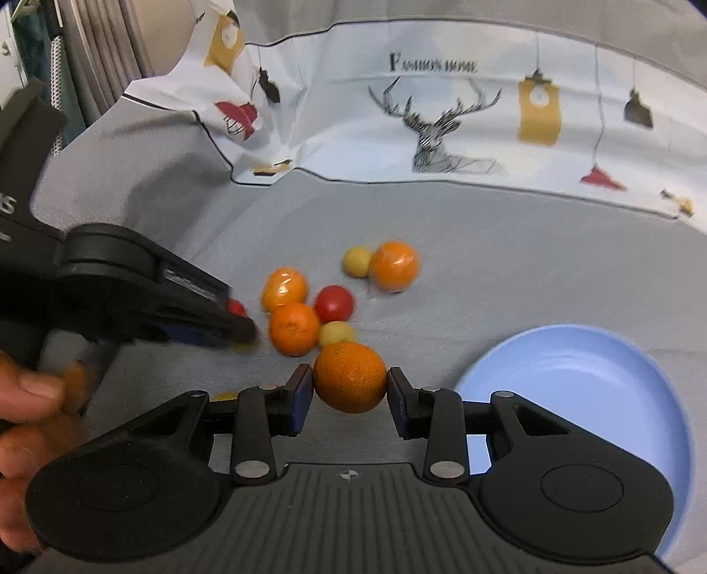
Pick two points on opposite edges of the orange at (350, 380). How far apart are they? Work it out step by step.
Real size: about 3.1 cm
Endpoints: (350, 341), (350, 412)
Size in the image = 412 - 341 = 71 px
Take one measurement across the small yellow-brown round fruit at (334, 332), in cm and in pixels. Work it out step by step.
Real size: about 2.5 cm
Endpoints: (319, 335), (354, 329)
Size in the image = sqrt((354 - 319)^2 + (335 - 329)^2) = 36 px
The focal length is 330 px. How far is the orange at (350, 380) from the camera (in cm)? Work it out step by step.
Depth = focal length * real size / size in the image = 330 * 3.1 / 71 = 14.4 cm
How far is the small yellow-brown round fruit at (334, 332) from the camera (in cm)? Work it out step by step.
Depth = focal length * real size / size in the image = 330 * 2.5 / 36 = 22.9 cm
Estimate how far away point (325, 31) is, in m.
0.36
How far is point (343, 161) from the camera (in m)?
0.41
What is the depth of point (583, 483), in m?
0.04
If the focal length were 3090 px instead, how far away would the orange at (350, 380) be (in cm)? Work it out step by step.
Depth = focal length * real size / size in the image = 3090 * 3.1 / 71 = 134.9 cm
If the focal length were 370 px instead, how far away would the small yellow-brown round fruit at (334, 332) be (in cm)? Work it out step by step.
Depth = focal length * real size / size in the image = 370 * 2.5 / 36 = 25.7 cm
